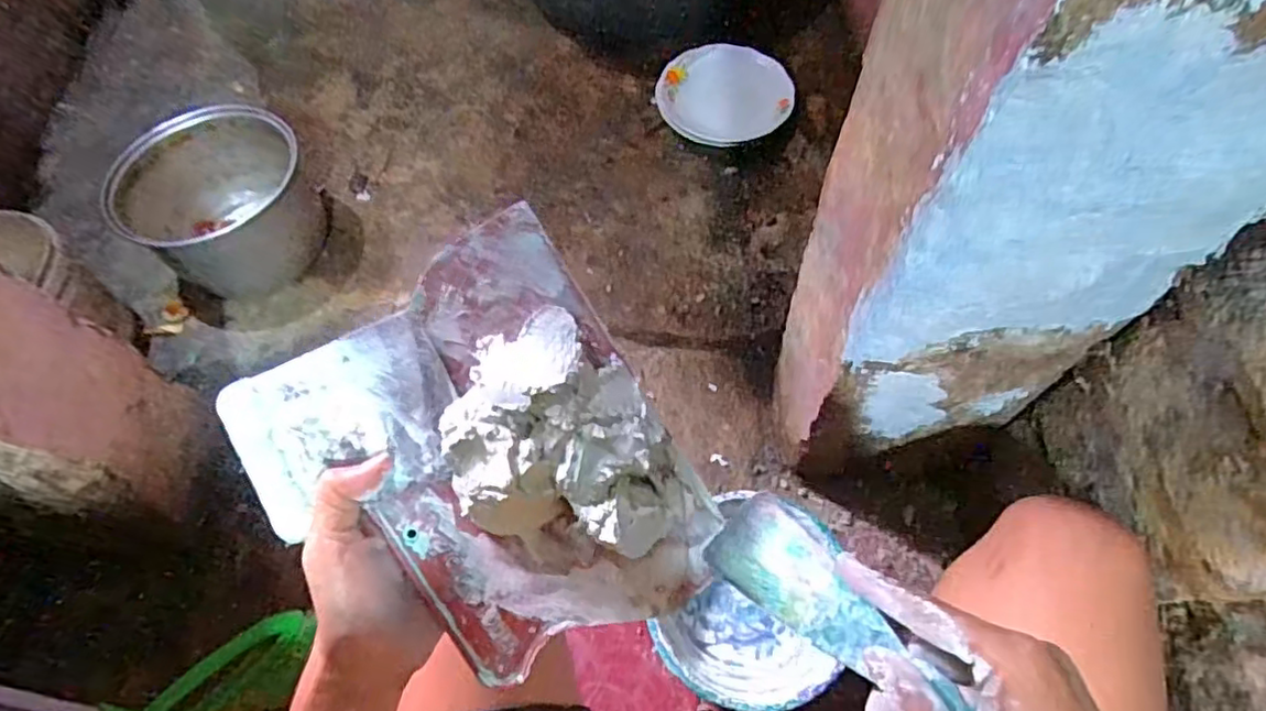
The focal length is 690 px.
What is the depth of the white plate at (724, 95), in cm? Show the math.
Endpoints: (654, 95), (795, 95)
Actual span ≈ 22.4 cm
Apparent span = 795 − 654 = 141 px
Distance = focal length × actual span / apparent span = 690 × 22.4 / 141 = 109.6 cm
